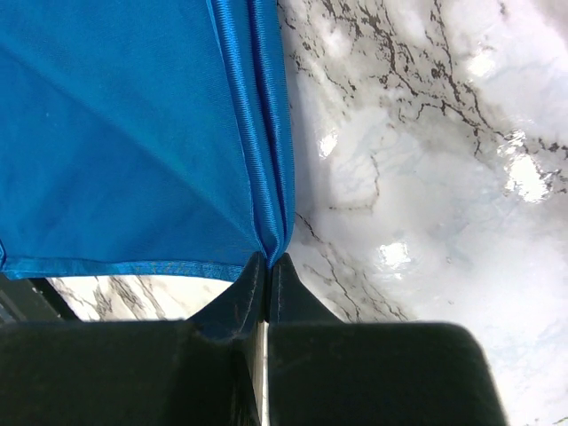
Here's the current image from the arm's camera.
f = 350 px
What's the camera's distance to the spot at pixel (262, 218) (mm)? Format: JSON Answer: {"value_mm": 137}
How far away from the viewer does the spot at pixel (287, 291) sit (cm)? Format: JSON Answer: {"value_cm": 9.9}
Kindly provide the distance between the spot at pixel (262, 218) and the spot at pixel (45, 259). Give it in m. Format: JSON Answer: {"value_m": 0.171}
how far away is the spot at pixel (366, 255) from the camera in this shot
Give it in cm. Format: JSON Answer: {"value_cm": 15.1}
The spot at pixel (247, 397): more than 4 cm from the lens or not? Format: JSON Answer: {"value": true}
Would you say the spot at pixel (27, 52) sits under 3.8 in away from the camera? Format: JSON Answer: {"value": false}
